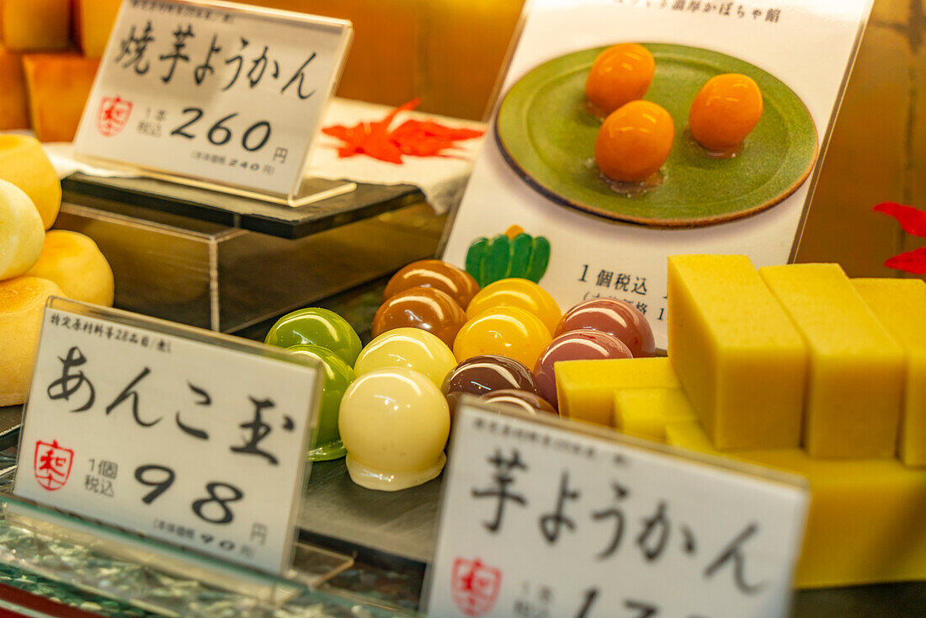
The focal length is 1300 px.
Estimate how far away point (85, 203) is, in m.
0.55
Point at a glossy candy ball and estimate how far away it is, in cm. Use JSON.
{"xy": [394, 429], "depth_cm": 40.1}
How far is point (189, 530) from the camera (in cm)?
36.2
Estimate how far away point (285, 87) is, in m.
0.52
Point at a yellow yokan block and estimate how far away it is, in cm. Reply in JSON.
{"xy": [734, 353], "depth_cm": 36.3}
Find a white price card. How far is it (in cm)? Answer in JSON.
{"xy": [169, 433], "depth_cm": 36.6}
